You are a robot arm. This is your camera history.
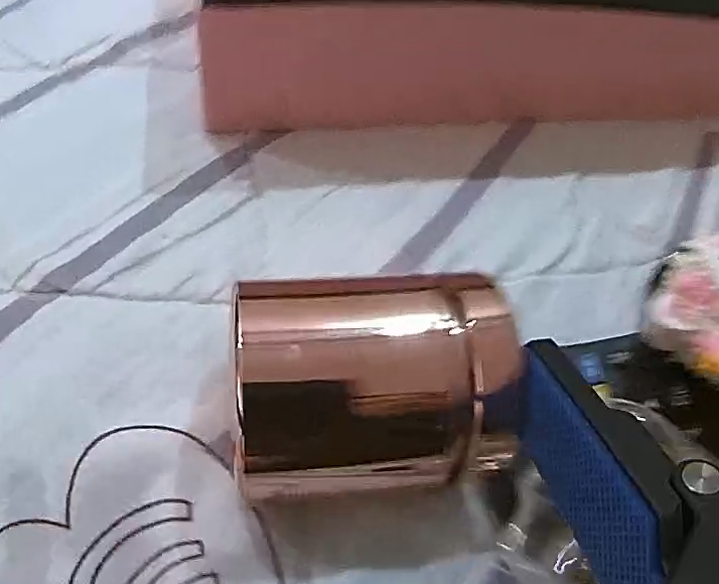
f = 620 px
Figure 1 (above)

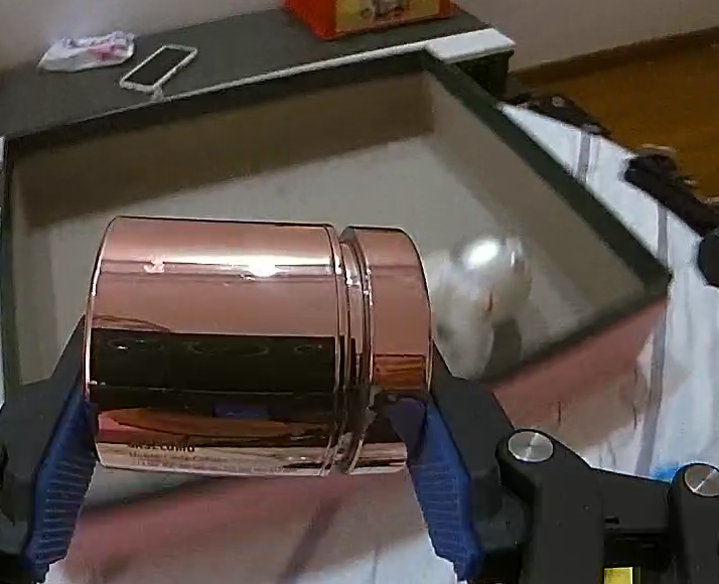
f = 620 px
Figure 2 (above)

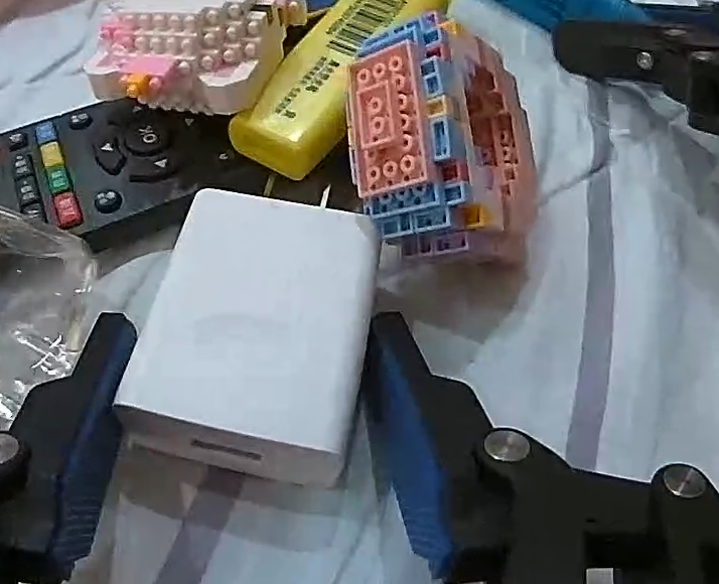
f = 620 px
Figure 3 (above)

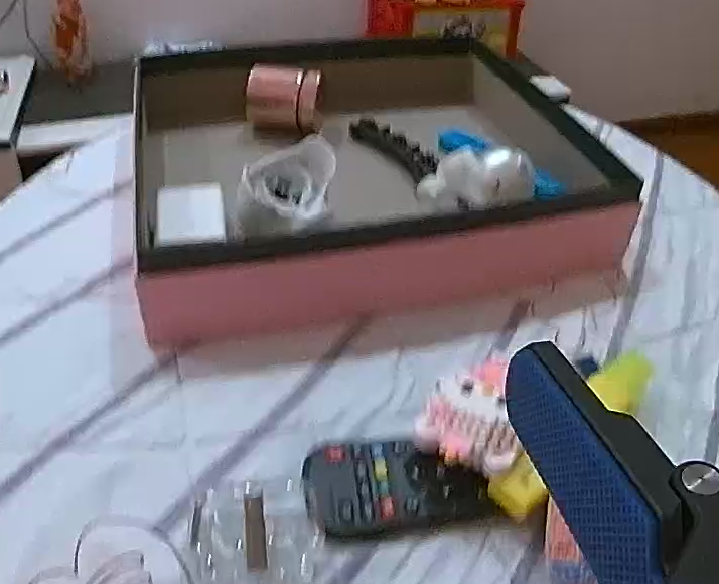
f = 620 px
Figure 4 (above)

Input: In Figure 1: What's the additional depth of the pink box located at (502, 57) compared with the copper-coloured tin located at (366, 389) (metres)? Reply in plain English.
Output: About 0.077 meters.
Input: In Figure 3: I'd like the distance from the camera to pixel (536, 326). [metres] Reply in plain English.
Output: Around 0.136 meters.
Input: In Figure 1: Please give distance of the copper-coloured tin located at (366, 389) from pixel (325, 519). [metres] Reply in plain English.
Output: approx 0.038 meters
